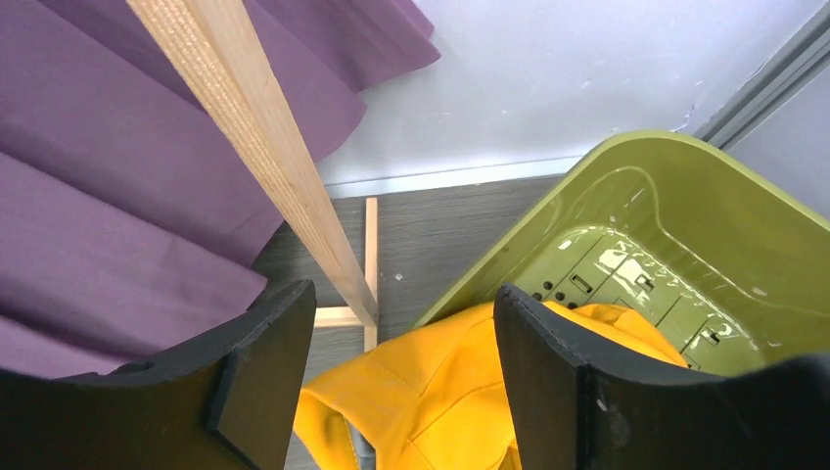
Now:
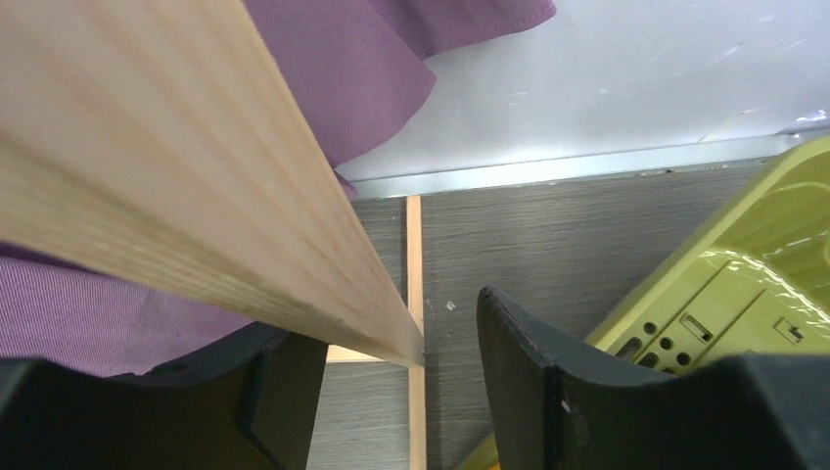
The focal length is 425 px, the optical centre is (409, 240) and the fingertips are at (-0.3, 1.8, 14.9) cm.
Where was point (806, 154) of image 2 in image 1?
[610, 143]
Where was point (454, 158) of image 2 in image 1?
[401, 166]
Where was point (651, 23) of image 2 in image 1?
[524, 65]
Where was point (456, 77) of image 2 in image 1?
[388, 103]
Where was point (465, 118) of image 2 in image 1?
[403, 133]
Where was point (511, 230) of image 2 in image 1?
[446, 219]
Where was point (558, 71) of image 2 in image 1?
[468, 97]
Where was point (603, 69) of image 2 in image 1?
[500, 95]
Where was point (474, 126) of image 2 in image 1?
[411, 139]
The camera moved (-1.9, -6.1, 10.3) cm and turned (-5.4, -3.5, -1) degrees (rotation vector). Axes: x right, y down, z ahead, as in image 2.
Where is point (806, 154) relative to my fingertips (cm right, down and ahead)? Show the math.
Match in image 1: (610, 143)
Lens distortion: small
Without the rotation = (610, 143) rotated by (5.4, 3.5, 1) degrees = (651, 100)
Parallax in x = 651 - 806 = -155 px
Pixels from centre = 651 - 409 = 242 px
Depth = (focal length * move right - pixels from centre * move ahead) / parallax = (425 * (-1.9) - 242 * 10.3) / (-155) = (-807.5 - 2492.6) / (-155) = -3300.1 / (-155) = 21.3 cm
Right of the camera ≈ 20.2 cm
Down from the camera ≈ -4.4 cm
From the fingertips = (right, down, depth) - fingertips = (20.2, -4.4, 21.3) - (-0.3, 1.8, 14.9) = (20.5, -6.2, 6.4) cm
Would closing now pinch that exact spot? no
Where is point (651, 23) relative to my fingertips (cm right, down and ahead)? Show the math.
Match in image 1: (524, 65)
Lens distortion: small
Without the rotation = (524, 65) rotated by (5.4, 3.5, 1) degrees = (562, 15)
Parallax in x = 562 - 651 = -89 px
Pixels from centre = 562 - 409 = 153 px
Depth = (focal length * move right - pixels from centre * move ahead) / parallax = (425 * (-1.9) - 153 * 10.3) / (-89) = (-807.5 - 1575.9) / (-89) = -2383.4 / (-89) = 26.8 cm
Right of the camera ≈ 15.4 cm
Down from the camera ≈ -13.8 cm
From the fingertips = (right, down, depth) - fingertips = (15.4, -13.8, 26.8) - (-0.3, 1.8, 14.9) = (15.7, -15.6, 11.9) cm
Would closing now pinch that exact spot? no
